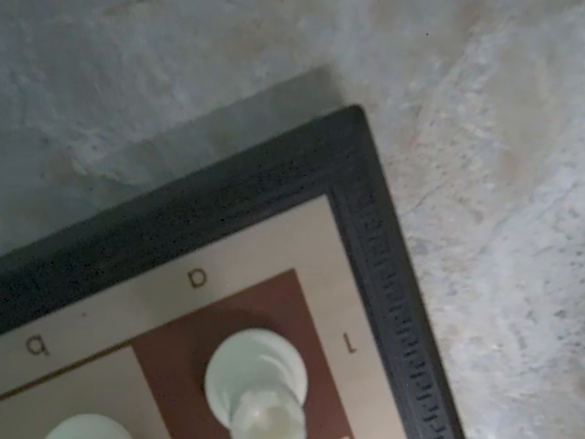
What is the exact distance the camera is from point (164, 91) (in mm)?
121

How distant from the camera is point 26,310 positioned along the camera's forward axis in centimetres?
10.5

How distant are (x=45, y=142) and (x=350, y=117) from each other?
5.7 centimetres

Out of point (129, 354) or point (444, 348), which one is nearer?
point (129, 354)

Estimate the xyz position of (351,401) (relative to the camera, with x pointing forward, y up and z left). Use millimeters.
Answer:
(112, -32, -11)

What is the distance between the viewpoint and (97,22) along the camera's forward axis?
0.119m

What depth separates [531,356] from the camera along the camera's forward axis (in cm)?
13.2

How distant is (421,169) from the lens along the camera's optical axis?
0.419ft

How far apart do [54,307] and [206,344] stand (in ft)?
0.090

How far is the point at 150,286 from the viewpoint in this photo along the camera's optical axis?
0.352ft

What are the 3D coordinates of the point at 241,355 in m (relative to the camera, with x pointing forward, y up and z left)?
(0.103, -0.022, 0.009)

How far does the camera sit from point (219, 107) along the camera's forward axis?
0.401 feet

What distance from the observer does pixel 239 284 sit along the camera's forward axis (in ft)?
0.359

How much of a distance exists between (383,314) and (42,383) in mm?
63

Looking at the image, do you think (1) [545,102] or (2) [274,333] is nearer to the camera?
(2) [274,333]

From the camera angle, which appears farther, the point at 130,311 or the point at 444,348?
the point at 444,348

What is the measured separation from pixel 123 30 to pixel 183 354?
0.057 meters
